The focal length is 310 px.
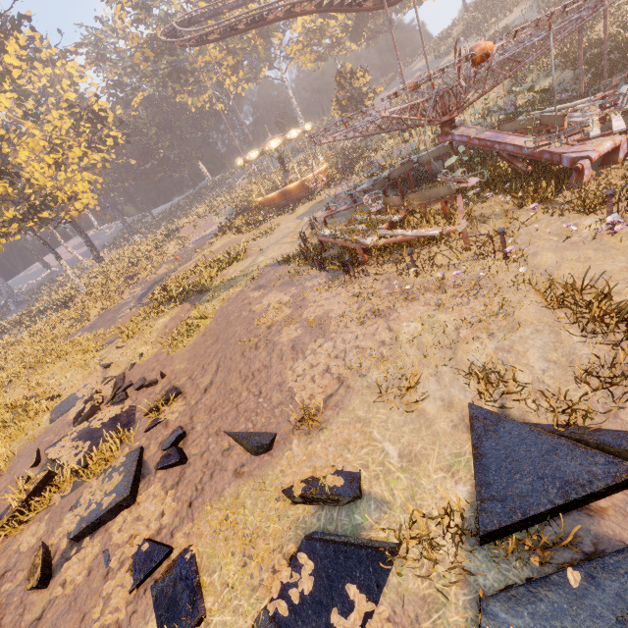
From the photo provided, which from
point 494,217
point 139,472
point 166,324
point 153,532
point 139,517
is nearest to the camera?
point 153,532

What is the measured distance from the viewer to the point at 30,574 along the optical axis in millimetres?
5785

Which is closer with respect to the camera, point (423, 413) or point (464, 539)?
point (464, 539)

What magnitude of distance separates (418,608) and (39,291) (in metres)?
81.0

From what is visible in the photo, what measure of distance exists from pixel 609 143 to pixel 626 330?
6.94 meters

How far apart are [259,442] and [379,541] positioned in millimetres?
2802

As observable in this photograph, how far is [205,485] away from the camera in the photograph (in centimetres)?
584

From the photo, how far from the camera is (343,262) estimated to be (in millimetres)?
9570

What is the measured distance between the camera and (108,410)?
384 inches

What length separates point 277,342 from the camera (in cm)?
841

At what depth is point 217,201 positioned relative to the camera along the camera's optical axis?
47875 millimetres

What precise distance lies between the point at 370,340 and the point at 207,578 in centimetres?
481

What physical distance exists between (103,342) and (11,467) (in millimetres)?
7337

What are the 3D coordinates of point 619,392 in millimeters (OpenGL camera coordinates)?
(3985, -1030, -4094)

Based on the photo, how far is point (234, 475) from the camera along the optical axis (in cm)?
575

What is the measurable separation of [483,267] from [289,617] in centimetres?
709

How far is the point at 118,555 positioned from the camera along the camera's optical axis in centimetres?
534

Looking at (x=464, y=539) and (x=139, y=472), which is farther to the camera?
(x=139, y=472)

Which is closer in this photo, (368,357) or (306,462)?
(306,462)

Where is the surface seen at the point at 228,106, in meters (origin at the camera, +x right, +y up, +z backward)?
(-17.04, 41.18, -62.31)

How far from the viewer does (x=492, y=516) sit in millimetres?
3178

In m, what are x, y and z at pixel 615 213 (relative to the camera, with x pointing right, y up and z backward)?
(5.97, 1.99, -6.21)

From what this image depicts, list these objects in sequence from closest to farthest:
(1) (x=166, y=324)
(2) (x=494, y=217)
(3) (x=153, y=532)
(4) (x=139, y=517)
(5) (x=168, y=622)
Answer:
(5) (x=168, y=622) < (3) (x=153, y=532) < (4) (x=139, y=517) < (2) (x=494, y=217) < (1) (x=166, y=324)
